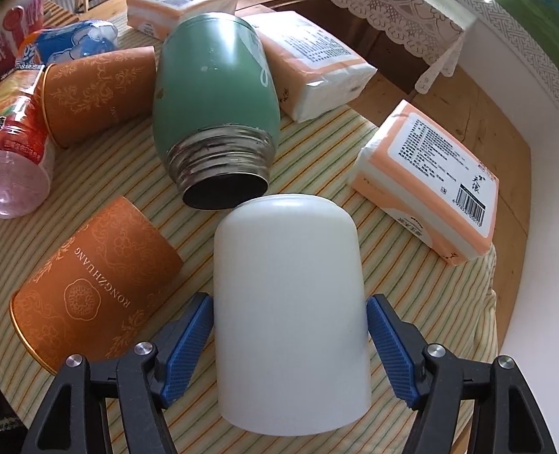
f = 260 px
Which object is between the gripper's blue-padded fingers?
A smooth white object with rounded edges is between the fingers.
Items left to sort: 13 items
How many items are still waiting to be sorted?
There are 13 items left to sort.
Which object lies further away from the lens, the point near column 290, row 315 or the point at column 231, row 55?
the point at column 231, row 55
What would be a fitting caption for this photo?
A robot gripper reaches into a collection of containers and boxes on a striped cloth.
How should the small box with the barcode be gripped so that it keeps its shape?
Gently, without crushing it
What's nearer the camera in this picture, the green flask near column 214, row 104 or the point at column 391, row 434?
the green flask near column 214, row 104
